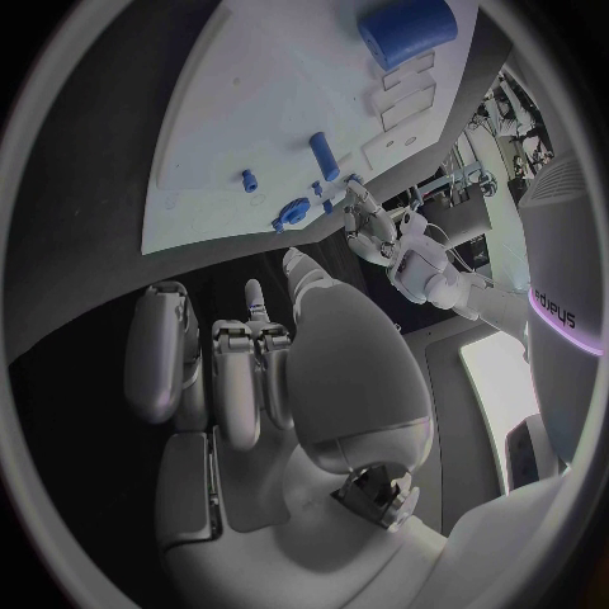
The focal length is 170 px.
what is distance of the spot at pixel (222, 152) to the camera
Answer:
That's 9.9 cm.
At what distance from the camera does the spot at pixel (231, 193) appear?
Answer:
The spot at pixel (231, 193) sits about 16.9 cm away.
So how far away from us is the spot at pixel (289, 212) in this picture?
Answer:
Roughly 28.7 cm.
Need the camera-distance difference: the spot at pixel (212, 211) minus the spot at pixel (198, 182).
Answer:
Estimated 6.8 cm.
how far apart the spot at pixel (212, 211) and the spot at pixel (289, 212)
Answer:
That's roughly 14.6 cm.
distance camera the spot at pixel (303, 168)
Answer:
It's 17.8 cm away.
